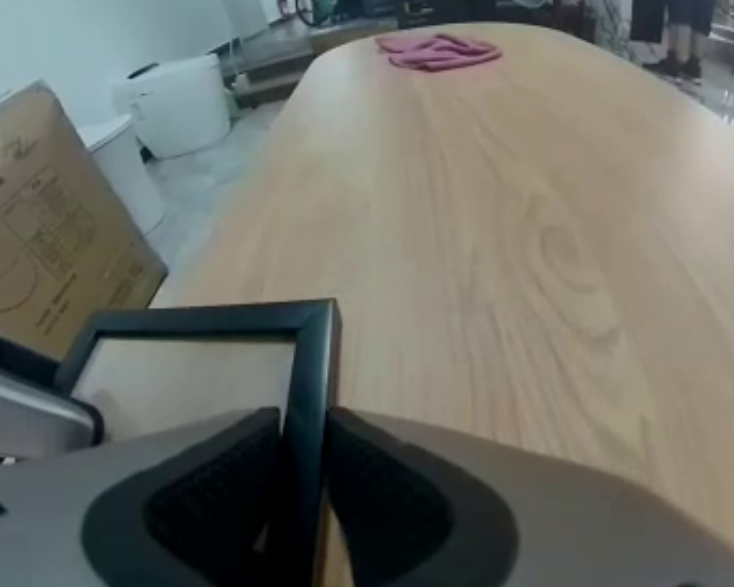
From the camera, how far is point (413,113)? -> The distance between the lens and point (413,113) is 28.3 cm.
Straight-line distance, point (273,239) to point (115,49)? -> From point (273,239) to point (115,49) it is 217.0 cm.
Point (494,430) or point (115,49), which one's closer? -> For point (115,49) versus point (494,430), closer to the camera is point (494,430).
